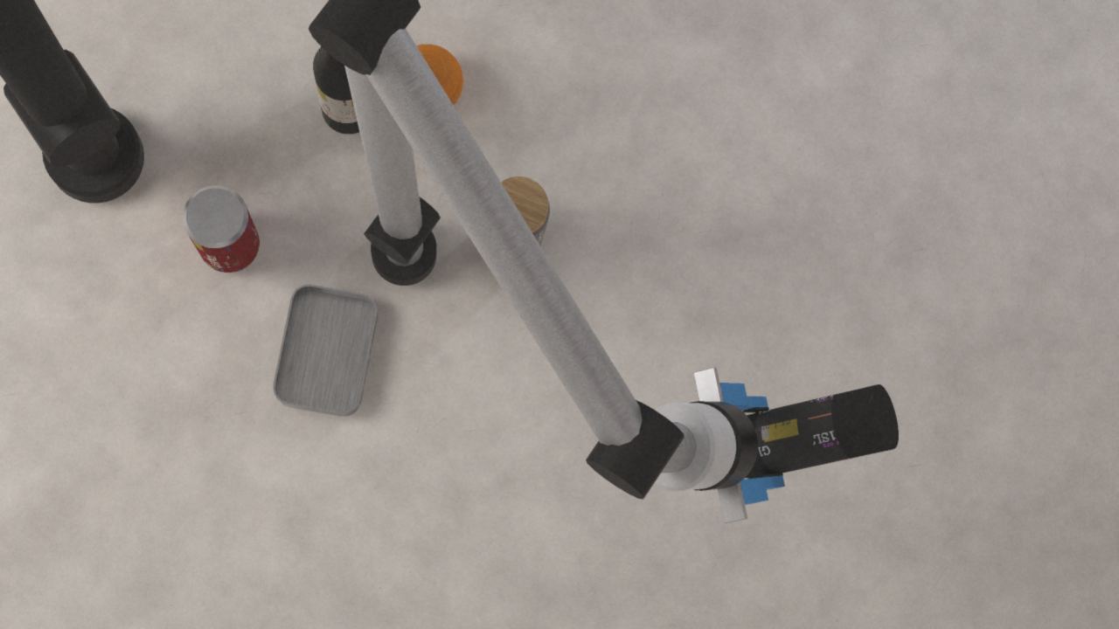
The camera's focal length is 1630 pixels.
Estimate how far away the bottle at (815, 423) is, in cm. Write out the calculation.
Actual span ≈ 5.8 cm
Edge pixels: (811, 400), (824, 463)
Span in the image = √((824 - 811)² + (463 - 400)²) = 64 px
Depth = focal length · actual span / span in the image = 1630 · 5.8 / 64 = 147.7 cm
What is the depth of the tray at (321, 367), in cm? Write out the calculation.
Actual span ≈ 13.5 cm
Edge pixels: (313, 411), (337, 289)
Span in the image = √((337 - 313)² + (411 - 289)²) = 124 px
Depth = focal length · actual span / span in the image = 1630 · 13.5 / 124 = 177.5 cm
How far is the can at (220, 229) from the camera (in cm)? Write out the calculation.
Actual span ≈ 6.4 cm
Edge pixels: (193, 243), (250, 214)
Span in the image = √((250 - 193)² + (243 - 214)²) = 64 px
Depth = focal length · actual span / span in the image = 1630 · 6.4 / 64 = 163.0 cm
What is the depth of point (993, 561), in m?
1.77
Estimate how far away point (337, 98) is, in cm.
168.9
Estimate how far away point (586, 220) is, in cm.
181.0
